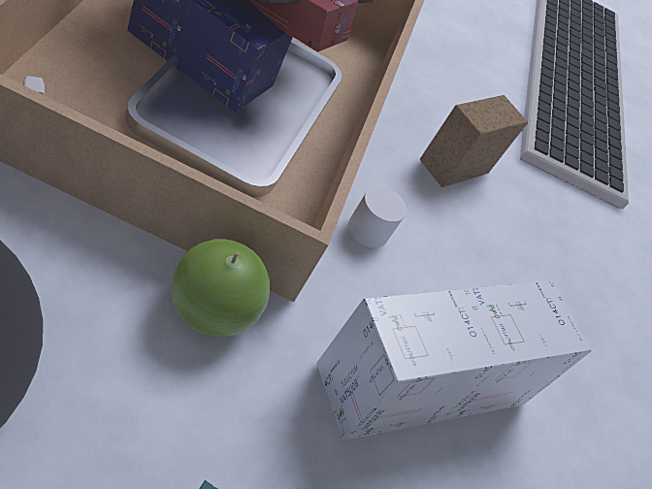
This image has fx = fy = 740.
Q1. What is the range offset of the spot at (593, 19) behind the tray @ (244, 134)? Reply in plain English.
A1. Roughly 39.6 cm.

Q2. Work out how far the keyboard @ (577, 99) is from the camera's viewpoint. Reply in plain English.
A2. It's roughly 89.1 cm from the lens.

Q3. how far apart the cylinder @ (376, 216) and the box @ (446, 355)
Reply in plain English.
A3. That's roughly 16.8 cm.

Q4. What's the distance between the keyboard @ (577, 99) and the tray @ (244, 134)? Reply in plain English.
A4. Somewhere around 45.2 cm.

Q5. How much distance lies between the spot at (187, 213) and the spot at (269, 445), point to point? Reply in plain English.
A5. Best guess: 17.4 cm.

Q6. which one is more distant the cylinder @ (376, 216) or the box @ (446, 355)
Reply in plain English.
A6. The cylinder lies farther out.

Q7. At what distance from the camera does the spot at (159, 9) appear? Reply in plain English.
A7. It's about 64.8 cm away.

